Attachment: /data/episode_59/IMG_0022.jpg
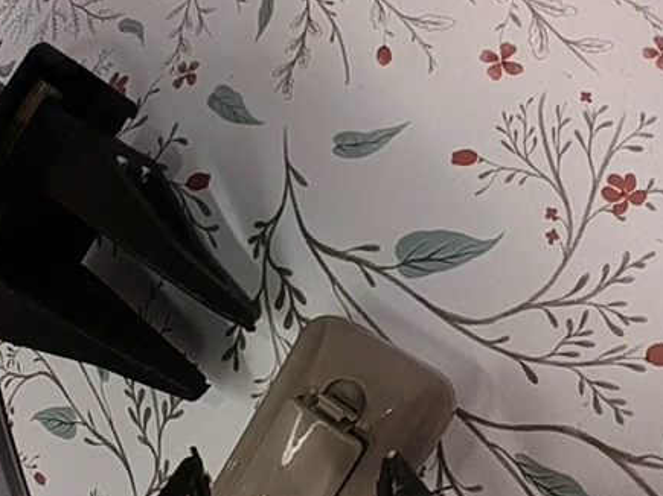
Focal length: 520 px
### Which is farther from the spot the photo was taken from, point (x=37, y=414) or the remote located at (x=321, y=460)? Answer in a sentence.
Point (x=37, y=414) lies farther out.

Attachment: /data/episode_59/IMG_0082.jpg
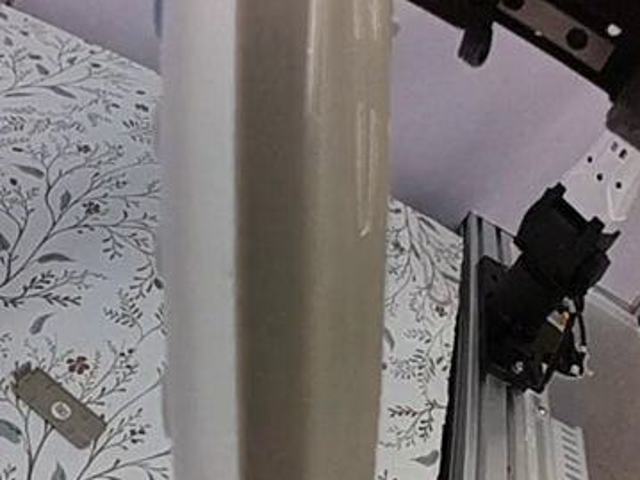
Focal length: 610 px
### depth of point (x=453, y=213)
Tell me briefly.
Roughly 0.796m.

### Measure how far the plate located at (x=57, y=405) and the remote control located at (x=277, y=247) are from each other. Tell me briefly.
Looks like 0.310m.

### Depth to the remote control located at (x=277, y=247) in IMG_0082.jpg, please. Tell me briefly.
Close to 0.047m.

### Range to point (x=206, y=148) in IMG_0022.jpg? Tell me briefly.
Looks like 0.197m.

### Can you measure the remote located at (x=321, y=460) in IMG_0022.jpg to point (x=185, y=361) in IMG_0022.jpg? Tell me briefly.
0.065m or so.

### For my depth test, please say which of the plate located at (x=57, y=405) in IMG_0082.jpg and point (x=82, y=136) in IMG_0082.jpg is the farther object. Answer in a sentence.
That would be point (x=82, y=136) in IMG_0082.jpg.

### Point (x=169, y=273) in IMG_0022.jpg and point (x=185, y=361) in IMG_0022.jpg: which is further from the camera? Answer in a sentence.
Point (x=185, y=361) in IMG_0022.jpg is deeper.

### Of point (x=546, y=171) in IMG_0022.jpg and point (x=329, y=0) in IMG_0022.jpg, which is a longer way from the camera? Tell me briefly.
point (x=329, y=0) in IMG_0022.jpg

